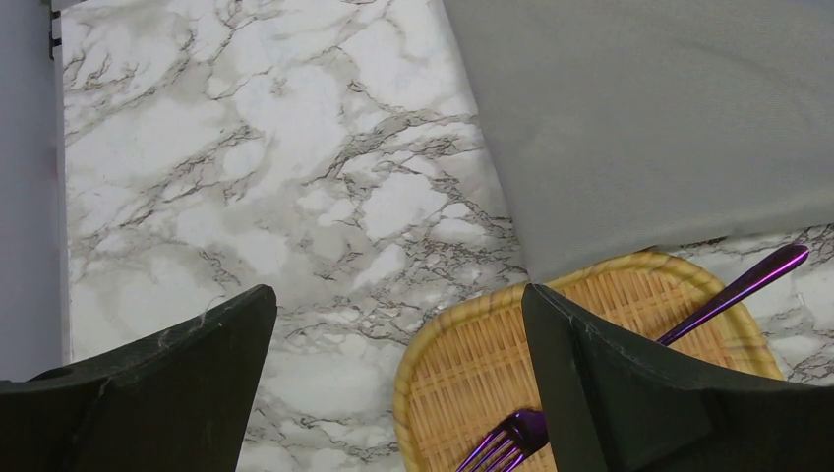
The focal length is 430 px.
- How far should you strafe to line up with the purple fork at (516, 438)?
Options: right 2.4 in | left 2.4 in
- right 2.4 in
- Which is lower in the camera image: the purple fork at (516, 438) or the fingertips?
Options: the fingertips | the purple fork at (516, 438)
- the purple fork at (516, 438)
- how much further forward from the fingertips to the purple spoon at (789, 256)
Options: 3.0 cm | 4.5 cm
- 4.5 cm
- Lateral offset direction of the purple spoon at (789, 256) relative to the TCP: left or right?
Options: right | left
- right
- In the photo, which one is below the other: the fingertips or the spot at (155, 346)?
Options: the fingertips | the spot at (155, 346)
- the spot at (155, 346)
